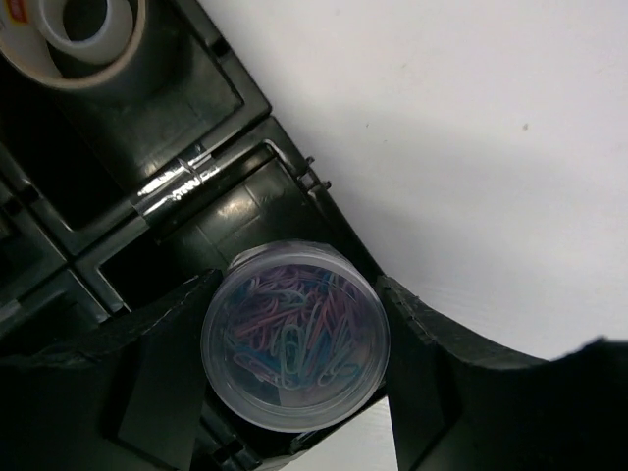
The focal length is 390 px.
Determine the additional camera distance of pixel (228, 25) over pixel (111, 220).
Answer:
Depth difference is 62 mm.
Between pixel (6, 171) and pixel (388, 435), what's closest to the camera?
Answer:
Pixel (6, 171) is nearer the lens.
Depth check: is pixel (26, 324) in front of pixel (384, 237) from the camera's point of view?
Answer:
Yep.
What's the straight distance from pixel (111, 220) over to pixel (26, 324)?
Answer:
They're about 69 mm apart.
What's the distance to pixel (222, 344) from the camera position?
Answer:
132 mm, roughly.
